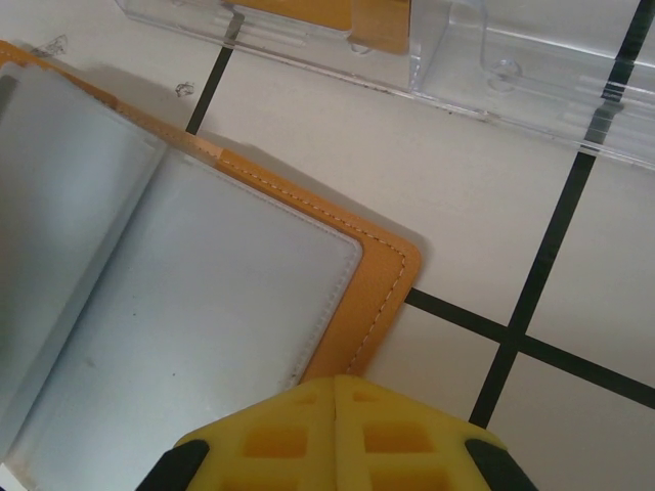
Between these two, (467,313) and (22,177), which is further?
(22,177)

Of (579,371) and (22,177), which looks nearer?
(579,371)

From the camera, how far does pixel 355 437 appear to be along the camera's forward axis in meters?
0.07

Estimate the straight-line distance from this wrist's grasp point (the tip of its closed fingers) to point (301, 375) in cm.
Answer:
1.0

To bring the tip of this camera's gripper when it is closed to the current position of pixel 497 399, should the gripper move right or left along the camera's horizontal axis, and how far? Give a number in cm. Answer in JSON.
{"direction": "right", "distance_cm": 3.5}

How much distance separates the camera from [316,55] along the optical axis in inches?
4.28

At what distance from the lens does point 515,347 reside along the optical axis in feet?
0.29

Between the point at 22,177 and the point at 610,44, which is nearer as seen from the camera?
the point at 610,44

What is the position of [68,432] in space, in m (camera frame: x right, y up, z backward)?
(-0.064, -0.045, -0.100)

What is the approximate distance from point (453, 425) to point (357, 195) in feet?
0.19

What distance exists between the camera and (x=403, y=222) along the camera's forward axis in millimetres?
98

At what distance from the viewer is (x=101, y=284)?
0.338ft

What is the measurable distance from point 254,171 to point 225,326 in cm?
4.0

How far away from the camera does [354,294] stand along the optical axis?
0.314 ft

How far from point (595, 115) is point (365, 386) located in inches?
3.10

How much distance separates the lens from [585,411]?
0.08 metres

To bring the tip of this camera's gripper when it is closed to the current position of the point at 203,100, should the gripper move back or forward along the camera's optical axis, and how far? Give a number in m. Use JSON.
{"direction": "forward", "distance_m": 0.024}

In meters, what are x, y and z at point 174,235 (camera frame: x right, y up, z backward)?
(-0.038, 0.003, -0.100)

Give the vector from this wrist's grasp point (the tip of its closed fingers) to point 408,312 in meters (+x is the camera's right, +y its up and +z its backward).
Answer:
(0.017, 0.020, -0.002)

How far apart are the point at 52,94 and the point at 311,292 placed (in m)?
0.09

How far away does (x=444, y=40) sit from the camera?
0.10m

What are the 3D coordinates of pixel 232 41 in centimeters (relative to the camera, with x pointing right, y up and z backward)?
(-2.7, 6.0, -11.6)

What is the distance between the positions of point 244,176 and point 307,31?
4.4cm

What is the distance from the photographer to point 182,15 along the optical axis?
4.79 inches

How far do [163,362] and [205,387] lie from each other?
0.041 ft
